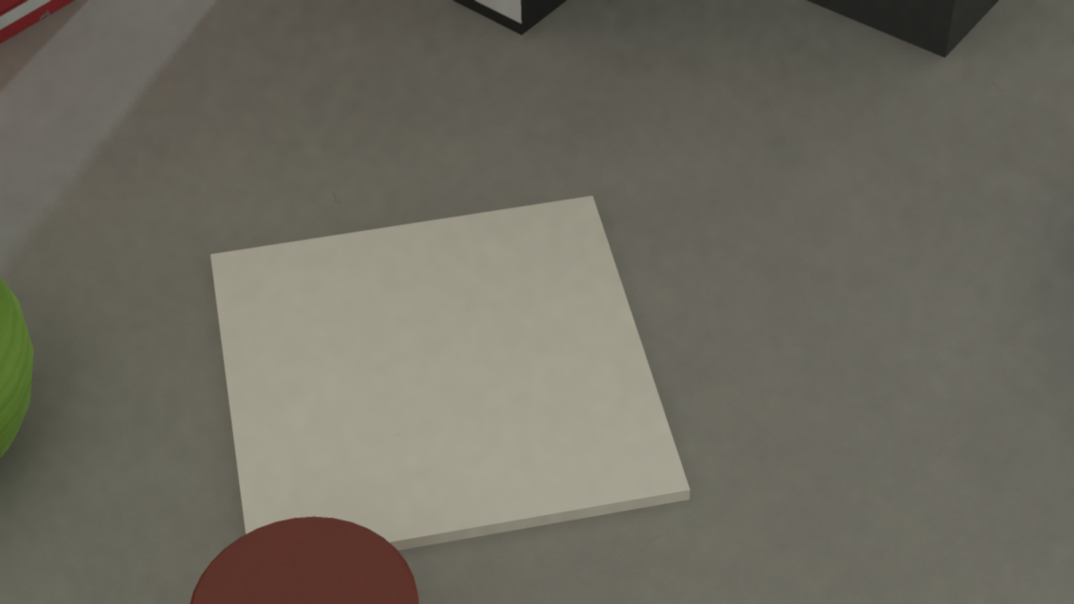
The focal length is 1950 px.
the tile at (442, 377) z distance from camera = 20 inches
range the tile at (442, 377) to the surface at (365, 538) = 3 inches
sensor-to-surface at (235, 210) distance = 21 inches
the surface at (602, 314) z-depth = 20 inches
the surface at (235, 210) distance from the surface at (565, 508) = 6 inches
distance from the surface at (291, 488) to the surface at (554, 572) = 3 inches
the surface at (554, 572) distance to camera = 18 inches
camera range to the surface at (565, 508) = 18 inches
